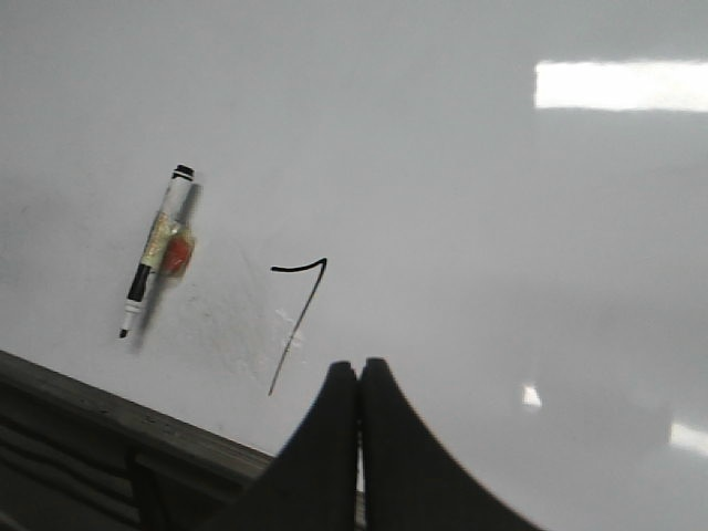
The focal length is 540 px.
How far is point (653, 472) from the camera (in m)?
0.276
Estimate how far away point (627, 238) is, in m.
0.301
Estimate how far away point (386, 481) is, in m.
0.071
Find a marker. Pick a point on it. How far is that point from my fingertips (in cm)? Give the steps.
Where the fingertips would meet: pixel (361, 401), depth ≈ 11.7 cm
Marker: pixel (166, 224), depth ≈ 40.8 cm
Ahead = object depth − fingertip depth = 40.8 − 11.7 = 29.1 cm
Right of the fingertips ≈ -14.5 cm
Down from the fingertips ≈ -5.4 cm
Straight-line distance = √(ahead² + right² + down²) = √(29.1² + (-14.5)² + (-5.4)²) = 33.0 cm
